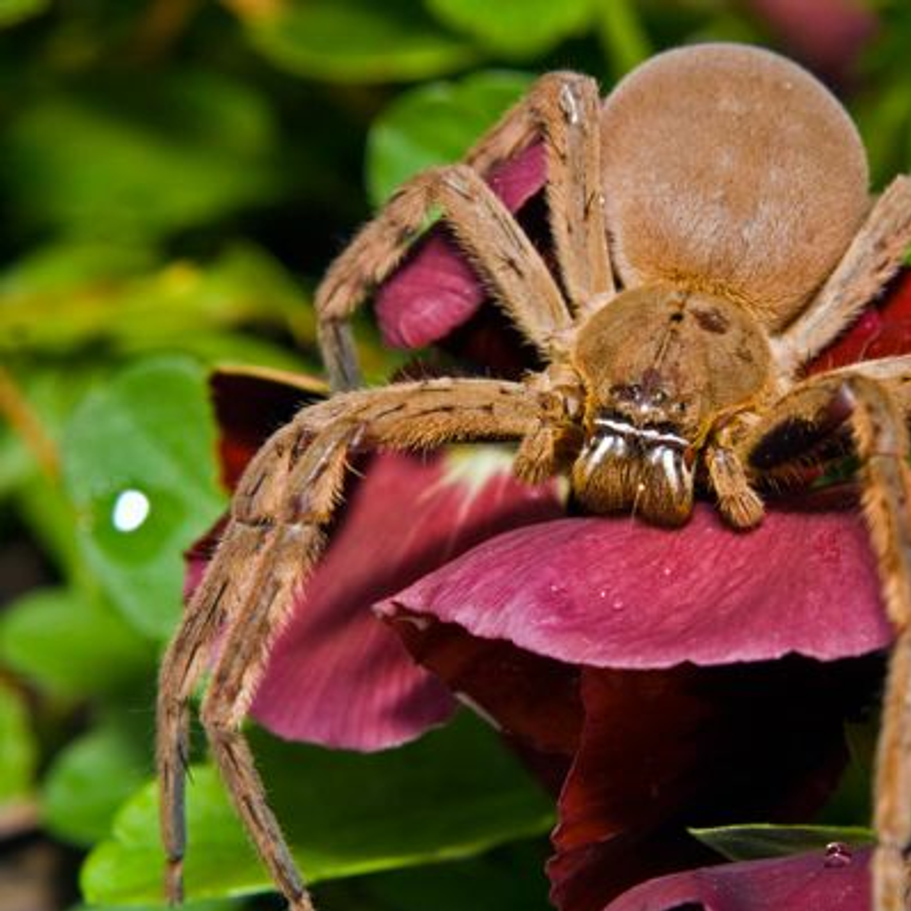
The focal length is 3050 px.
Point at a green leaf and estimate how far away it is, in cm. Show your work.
Position in the image: (330, 813)
Edges: (88, 859), (532, 781)
Span in pixels = sqrt((532 - 88)^2 + (859 - 781)^2) = 451 px
Actual span: about 3.7 cm
Distance from the camera = focal length * actual span / span in pixels = 3050 * 3.7 / 451 = 25.0 cm
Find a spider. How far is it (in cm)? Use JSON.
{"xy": [671, 401], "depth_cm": 24.5}
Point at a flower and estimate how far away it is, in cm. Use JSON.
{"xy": [804, 644], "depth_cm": 19.9}
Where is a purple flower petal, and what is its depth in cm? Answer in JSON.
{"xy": [683, 589], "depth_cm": 20.6}
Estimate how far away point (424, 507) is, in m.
0.249
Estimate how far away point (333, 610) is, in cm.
23.9
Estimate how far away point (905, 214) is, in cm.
25.8
